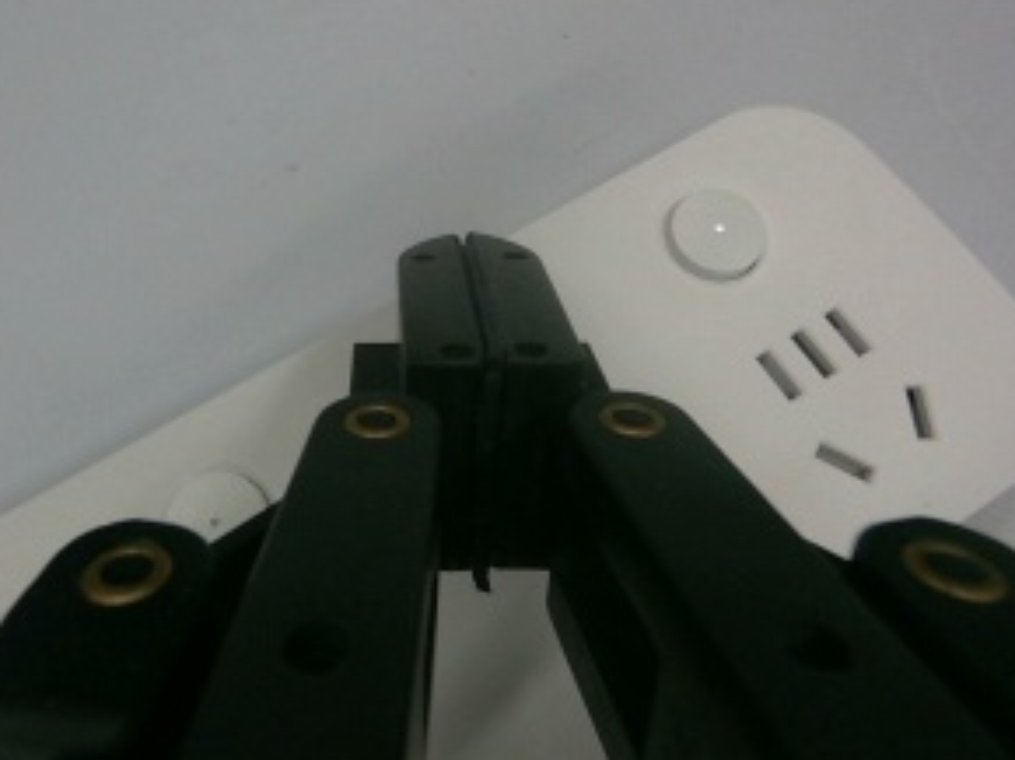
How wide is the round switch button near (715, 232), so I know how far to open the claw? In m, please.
0.015 m.

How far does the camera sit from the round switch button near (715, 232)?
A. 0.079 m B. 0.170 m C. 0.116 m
C

